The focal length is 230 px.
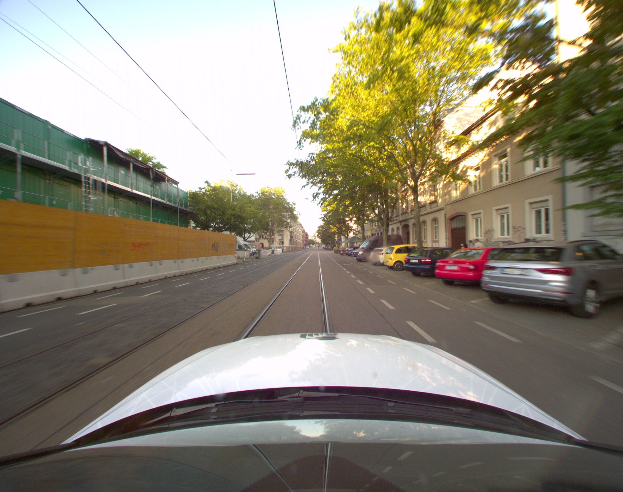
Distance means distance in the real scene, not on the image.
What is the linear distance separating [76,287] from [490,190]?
20606 mm

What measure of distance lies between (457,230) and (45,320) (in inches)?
848

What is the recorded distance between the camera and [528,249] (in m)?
5.34

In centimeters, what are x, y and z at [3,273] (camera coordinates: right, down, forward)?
(-855, 79, 637)

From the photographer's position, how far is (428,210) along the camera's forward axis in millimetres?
22255

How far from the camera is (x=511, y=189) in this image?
12.7 m

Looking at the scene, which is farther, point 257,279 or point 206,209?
point 206,209

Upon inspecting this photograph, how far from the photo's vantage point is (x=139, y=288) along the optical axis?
9.94 m

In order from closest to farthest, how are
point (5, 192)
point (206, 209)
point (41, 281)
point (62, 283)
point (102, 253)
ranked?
point (41, 281) → point (62, 283) → point (102, 253) → point (5, 192) → point (206, 209)

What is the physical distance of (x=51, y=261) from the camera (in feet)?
24.7

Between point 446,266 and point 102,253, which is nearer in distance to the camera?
point 446,266

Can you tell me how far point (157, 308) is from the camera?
6308 mm

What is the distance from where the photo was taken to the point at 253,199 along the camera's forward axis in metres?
70.1

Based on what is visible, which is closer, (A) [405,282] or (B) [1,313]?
(B) [1,313]

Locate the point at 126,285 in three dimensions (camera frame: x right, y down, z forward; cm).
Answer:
(-833, 179, 1026)

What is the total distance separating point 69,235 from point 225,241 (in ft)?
44.7

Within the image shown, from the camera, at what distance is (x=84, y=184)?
15467 millimetres

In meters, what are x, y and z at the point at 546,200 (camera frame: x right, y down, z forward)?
(10.89, -2.03, 11.00)

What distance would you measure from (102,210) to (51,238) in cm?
1187

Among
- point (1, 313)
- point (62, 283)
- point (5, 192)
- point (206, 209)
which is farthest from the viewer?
point (206, 209)

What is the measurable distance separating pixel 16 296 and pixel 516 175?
20637 mm

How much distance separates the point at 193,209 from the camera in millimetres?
28852

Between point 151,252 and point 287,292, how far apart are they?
860 cm
